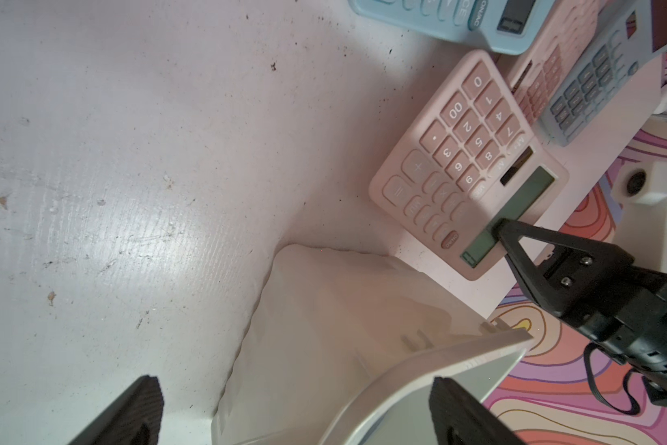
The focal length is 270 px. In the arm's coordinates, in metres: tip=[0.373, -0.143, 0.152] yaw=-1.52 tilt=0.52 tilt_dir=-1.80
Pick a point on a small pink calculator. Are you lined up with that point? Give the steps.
Small pink calculator: at (464, 168)
Going straight down, the gripper lands at: (218, 213)
Error right in the picture ≈ 0.189 m
Error up in the picture ≈ 0.013 m
Picture right, in the arm's axes = (cos(yaw), sin(yaw)) = (cos(-1.52), sin(-1.52)) = (0.051, -0.999)
Picture up, in the arm's axes = (-sin(yaw), cos(yaw)) = (0.999, 0.051)
Move = error right × picture right + error up × picture up = 0.189 × (0.051, -0.999) + 0.013 × (0.999, 0.051) = (0.023, -0.188) m
Goal = tip + move = (0.373, -0.143) + (0.023, -0.188) = (0.396, -0.331) m
Distance to move = √(0.023² + (-0.188)²) = 0.189 m
Lined up (within 0.02 m)? 0.189 ≥ 0.02, so no
